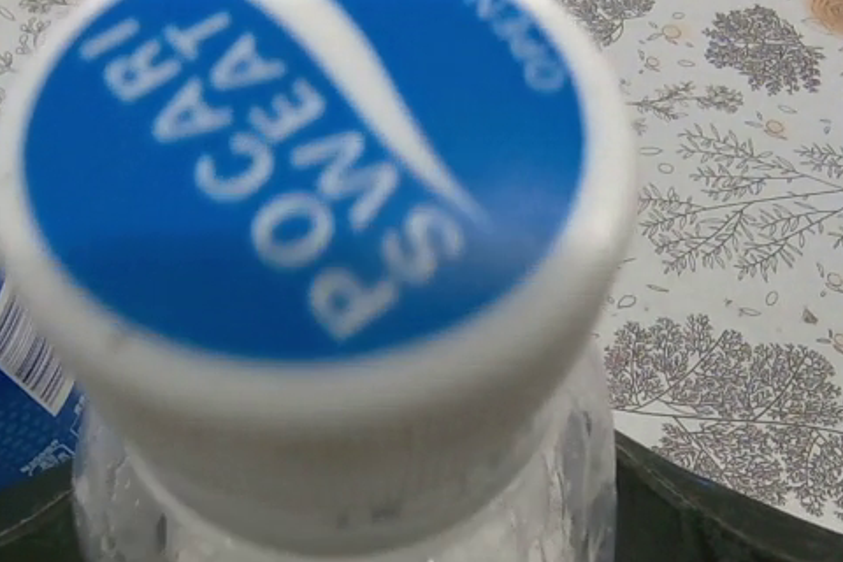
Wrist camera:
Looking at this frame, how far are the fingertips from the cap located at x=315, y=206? 0.09 metres
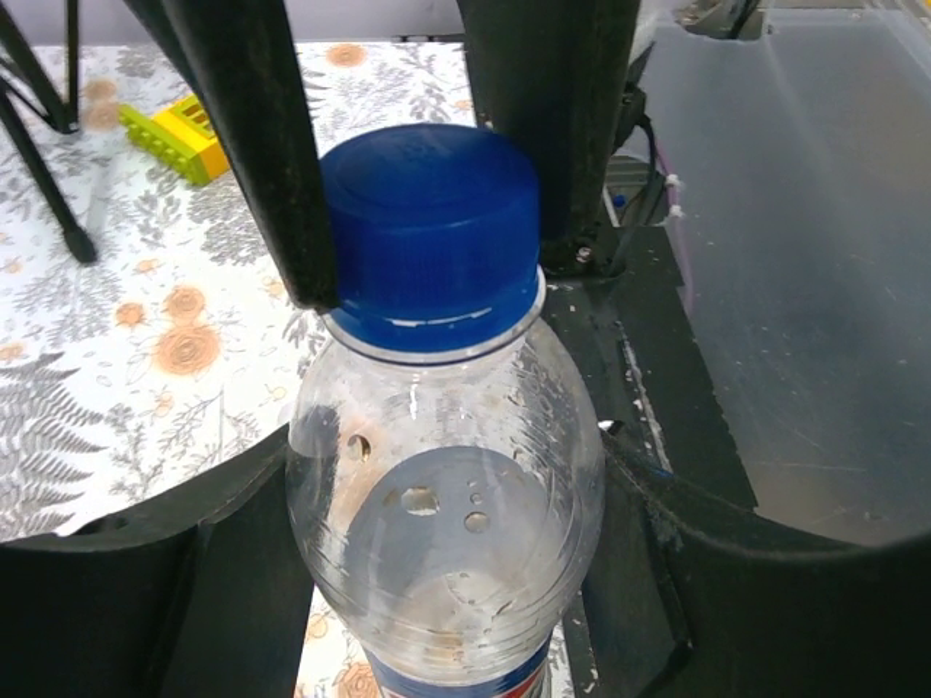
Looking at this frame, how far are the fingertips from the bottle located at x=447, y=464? 0.06 metres
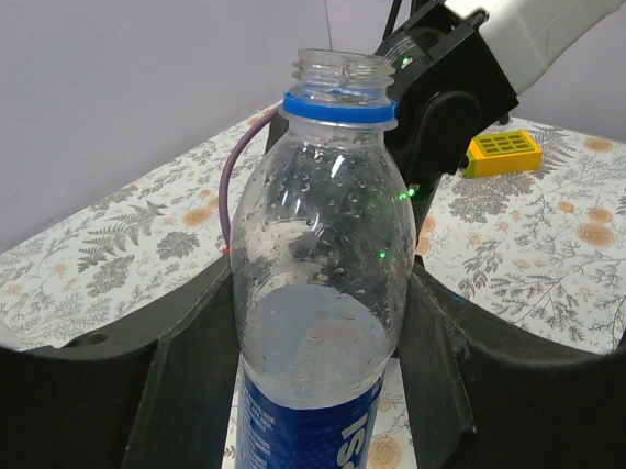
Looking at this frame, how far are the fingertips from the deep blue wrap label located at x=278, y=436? 0.06 metres
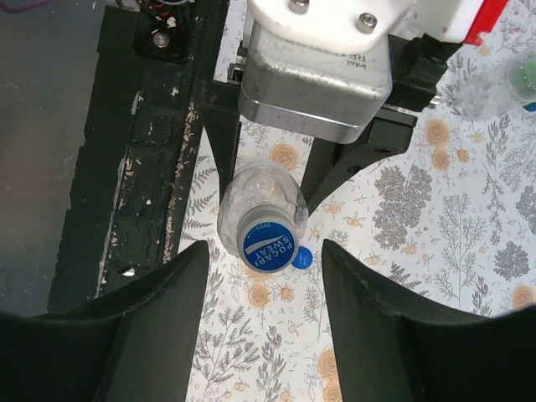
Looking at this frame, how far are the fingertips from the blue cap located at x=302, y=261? 0.30 metres
